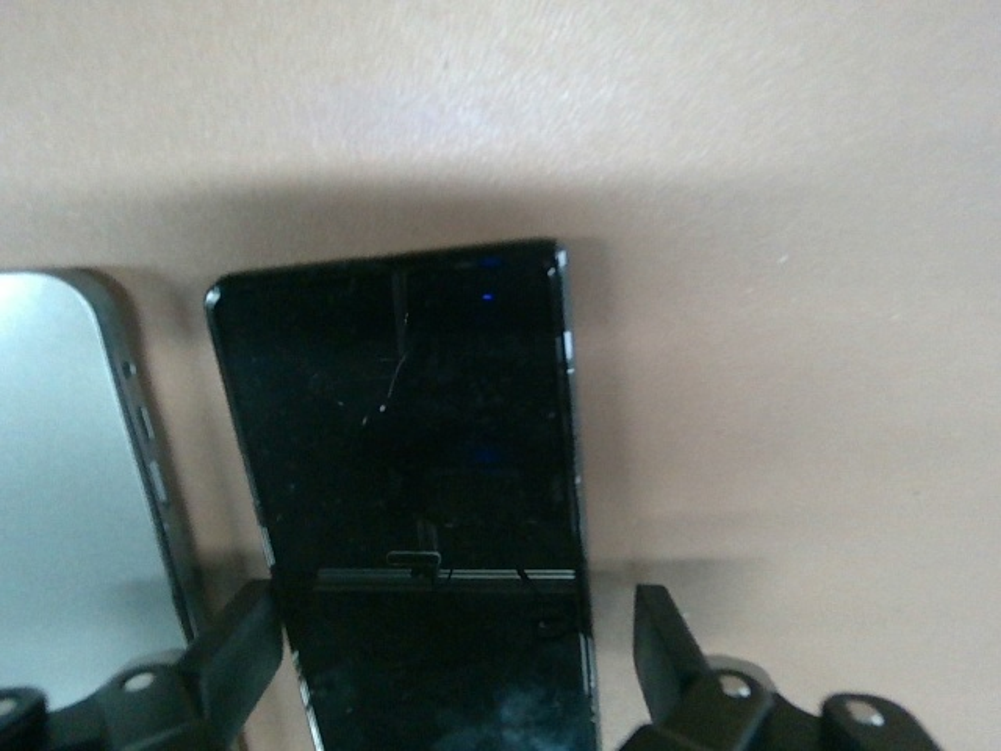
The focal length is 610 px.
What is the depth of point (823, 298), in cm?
12.9
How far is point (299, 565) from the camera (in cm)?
13.3
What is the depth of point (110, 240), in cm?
12.3
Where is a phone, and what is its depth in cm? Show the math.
Location: (410, 471)
Edges: (257, 517), (579, 494)
Apparent size = sqrt((579 - 257)^2 + (517 - 494)^2) = 323 px
Actual size: about 7.0 cm
Distance = focal length * actual size / apparent size = 610 * 7.0 / 323 = 13.2 cm
